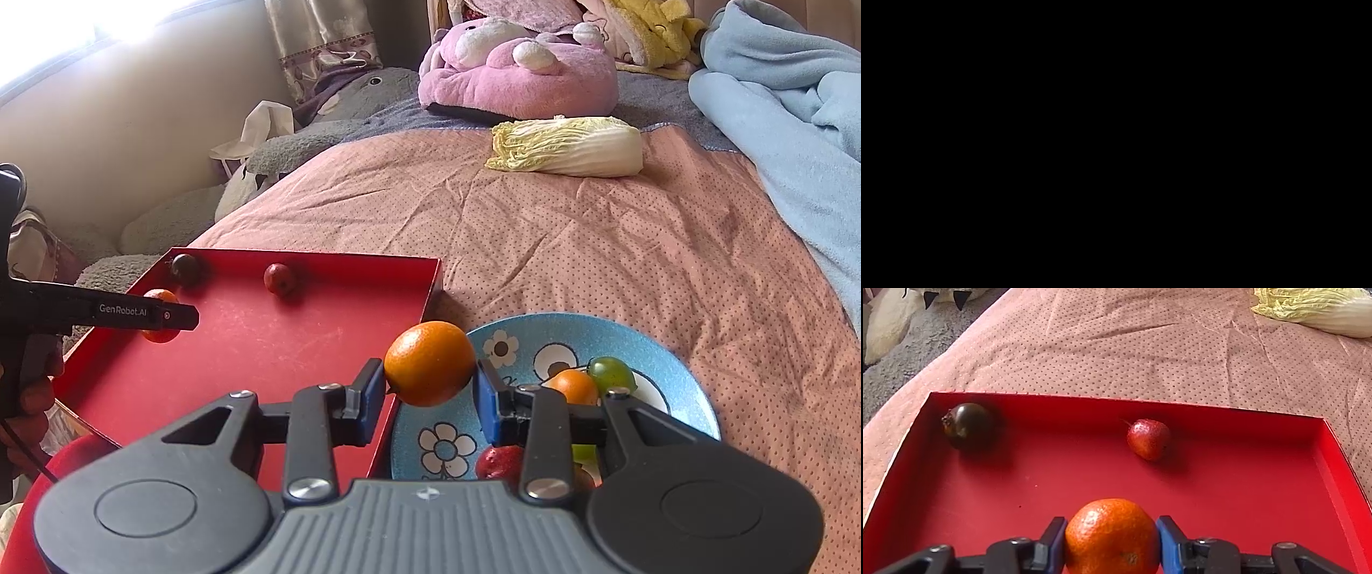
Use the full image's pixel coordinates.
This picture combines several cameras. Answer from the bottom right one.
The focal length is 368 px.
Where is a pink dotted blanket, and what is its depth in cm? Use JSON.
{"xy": [1153, 340], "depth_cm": 39.1}
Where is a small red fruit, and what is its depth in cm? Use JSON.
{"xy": [1149, 439], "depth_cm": 26.0}
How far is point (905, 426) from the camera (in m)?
0.30
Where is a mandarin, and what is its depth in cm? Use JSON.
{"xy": [1112, 546], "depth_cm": 12.6}
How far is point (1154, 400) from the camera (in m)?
0.33
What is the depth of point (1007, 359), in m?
0.35
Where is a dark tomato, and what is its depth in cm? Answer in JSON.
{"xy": [971, 425], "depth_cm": 24.7}
